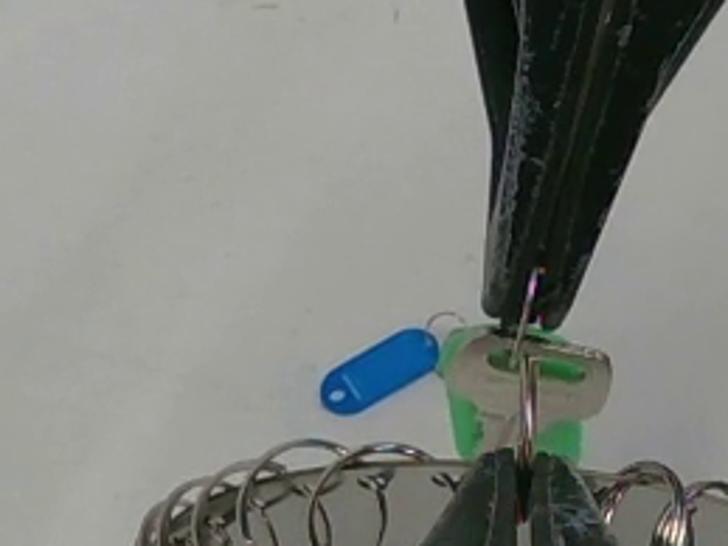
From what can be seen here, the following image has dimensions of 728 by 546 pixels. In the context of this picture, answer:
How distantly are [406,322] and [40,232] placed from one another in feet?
0.57

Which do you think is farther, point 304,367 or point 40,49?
point 40,49

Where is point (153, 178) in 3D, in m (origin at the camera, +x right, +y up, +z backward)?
(-0.092, 0.041, -0.517)

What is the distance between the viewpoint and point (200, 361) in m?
0.45

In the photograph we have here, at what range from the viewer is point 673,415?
0.38 m

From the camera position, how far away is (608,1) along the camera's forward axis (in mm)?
138

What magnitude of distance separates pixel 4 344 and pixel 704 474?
0.933 feet

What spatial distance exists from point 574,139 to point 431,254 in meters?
0.31

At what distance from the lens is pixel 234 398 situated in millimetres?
431

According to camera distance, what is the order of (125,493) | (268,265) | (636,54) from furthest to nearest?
1. (268,265)
2. (125,493)
3. (636,54)

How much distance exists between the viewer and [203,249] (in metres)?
0.48

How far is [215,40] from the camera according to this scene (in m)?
0.57

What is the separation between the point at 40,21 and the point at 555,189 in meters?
0.51

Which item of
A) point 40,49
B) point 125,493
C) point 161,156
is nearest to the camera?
point 125,493

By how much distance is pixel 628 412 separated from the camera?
38.9 cm

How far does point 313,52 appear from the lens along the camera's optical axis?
550 mm

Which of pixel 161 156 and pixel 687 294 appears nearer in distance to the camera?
pixel 687 294

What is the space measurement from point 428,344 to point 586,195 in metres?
0.28

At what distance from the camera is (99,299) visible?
18.79 inches

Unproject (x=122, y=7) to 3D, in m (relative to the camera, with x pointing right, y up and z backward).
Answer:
(-0.121, 0.135, -0.601)

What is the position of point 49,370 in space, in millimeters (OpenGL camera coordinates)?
(-123, -39, -458)

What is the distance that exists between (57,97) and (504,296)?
44.7 centimetres

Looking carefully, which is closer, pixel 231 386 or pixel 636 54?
pixel 636 54
